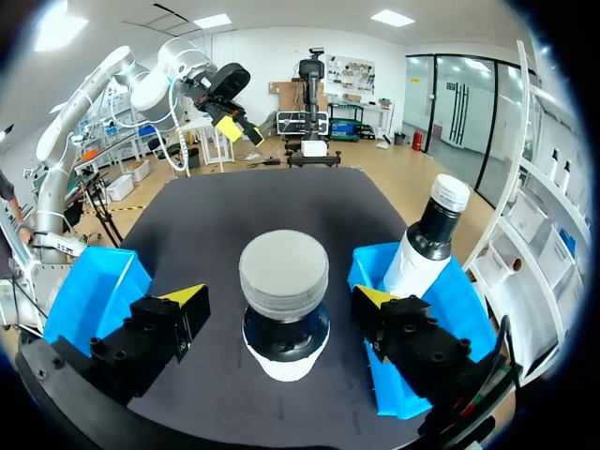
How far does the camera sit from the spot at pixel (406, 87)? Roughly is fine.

3.26 metres

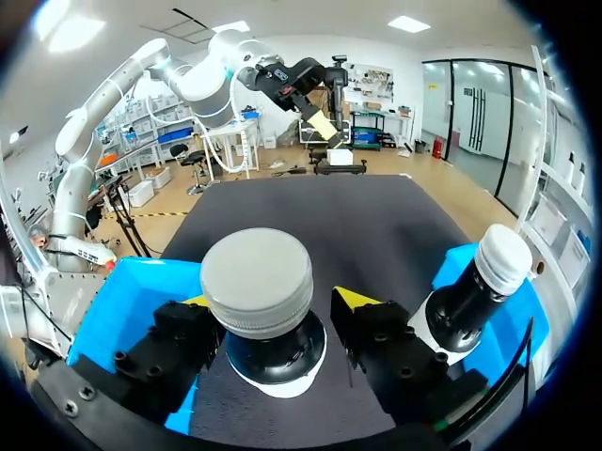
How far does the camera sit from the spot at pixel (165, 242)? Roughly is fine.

1.54 metres

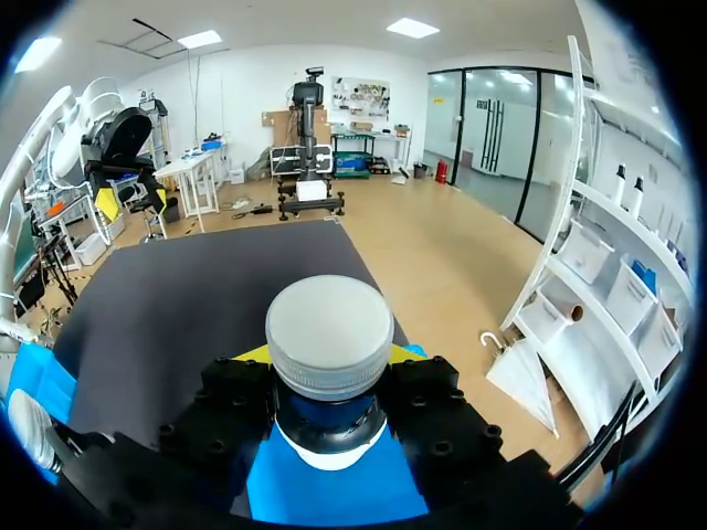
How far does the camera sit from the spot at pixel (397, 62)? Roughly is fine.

3.12 metres

